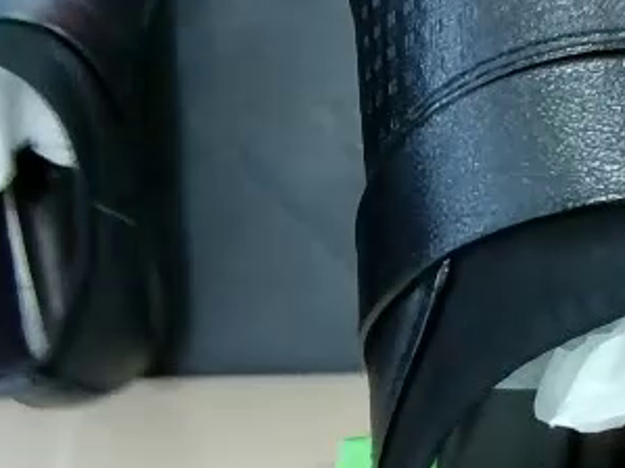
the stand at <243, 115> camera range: 314mm
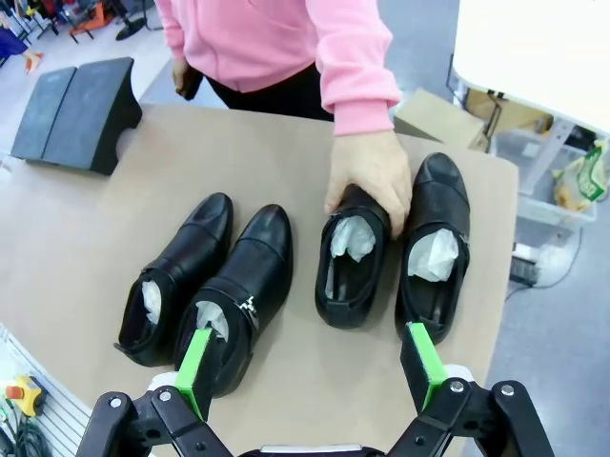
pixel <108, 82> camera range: 589mm
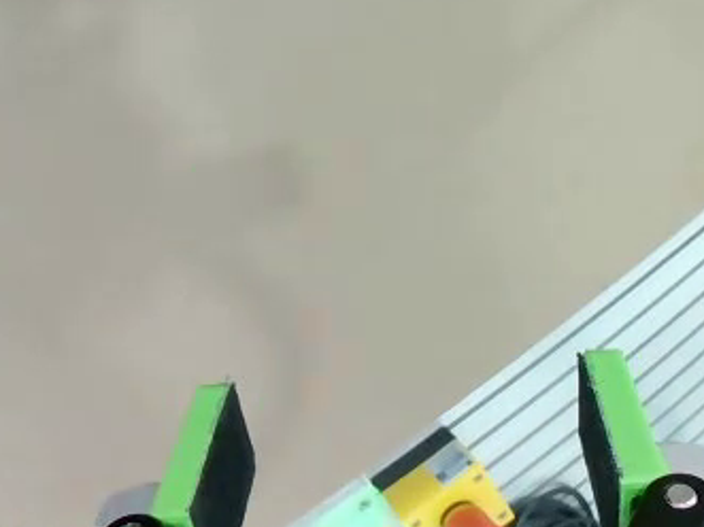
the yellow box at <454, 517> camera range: 551mm
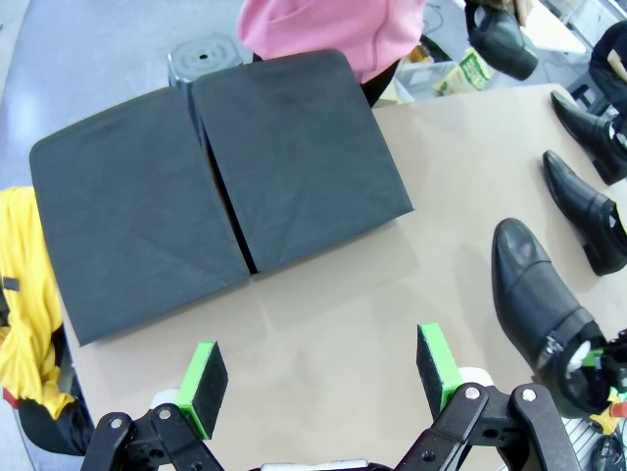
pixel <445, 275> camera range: 487mm
